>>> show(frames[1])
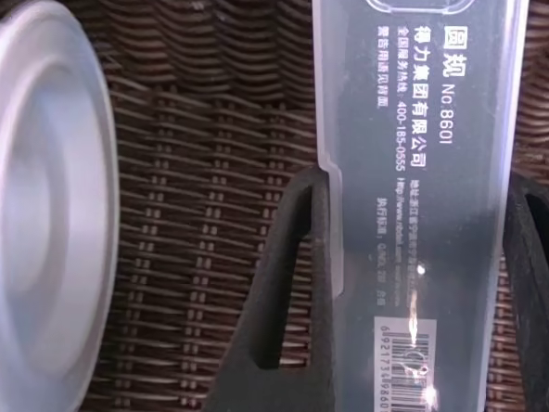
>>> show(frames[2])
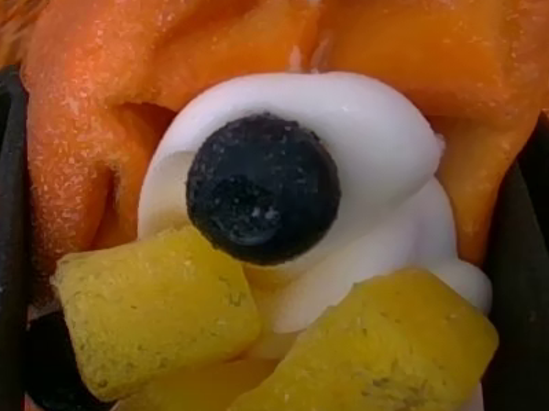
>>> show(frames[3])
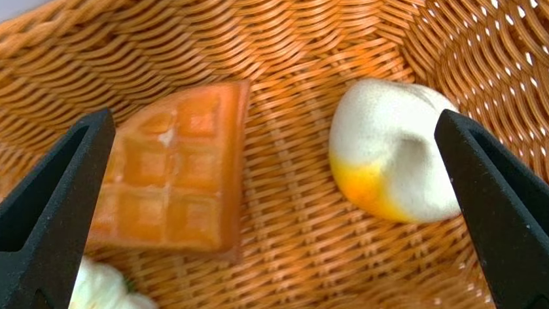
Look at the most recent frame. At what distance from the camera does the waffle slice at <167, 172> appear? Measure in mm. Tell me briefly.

Approximately 192 mm.

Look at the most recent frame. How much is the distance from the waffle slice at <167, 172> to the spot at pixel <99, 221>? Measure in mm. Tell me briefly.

Around 40 mm, point to point.

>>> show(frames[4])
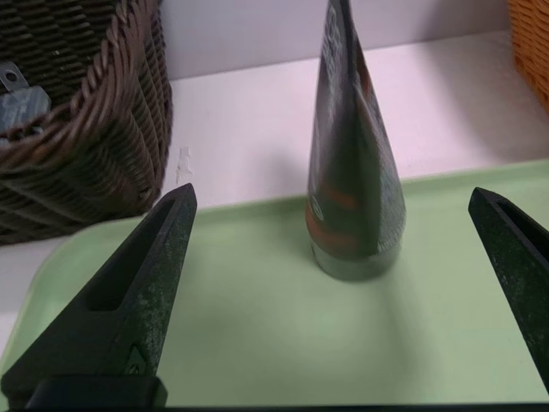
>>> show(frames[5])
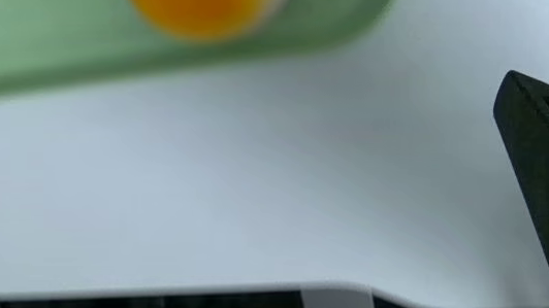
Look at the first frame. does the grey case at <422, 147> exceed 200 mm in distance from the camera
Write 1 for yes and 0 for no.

0

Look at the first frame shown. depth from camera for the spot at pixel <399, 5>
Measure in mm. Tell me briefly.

Depth: 119 mm.

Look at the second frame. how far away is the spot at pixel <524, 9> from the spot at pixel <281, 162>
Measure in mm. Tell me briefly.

They're about 30 mm apart.

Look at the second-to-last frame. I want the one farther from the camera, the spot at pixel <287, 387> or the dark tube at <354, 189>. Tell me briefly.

The spot at pixel <287, 387> lies farther out.

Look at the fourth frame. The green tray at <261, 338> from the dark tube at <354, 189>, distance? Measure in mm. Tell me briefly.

They're about 96 mm apart.

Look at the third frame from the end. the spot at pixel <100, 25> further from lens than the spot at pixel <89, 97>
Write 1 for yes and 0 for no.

0

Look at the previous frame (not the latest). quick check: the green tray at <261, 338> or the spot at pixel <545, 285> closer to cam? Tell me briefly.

Going with the spot at pixel <545, 285>.

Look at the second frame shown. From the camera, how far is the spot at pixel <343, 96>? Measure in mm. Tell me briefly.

87 mm.

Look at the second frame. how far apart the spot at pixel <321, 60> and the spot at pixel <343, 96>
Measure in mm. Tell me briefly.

Straight line: 8 mm.

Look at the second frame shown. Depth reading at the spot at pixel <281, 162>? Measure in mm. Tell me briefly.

82 mm or so.

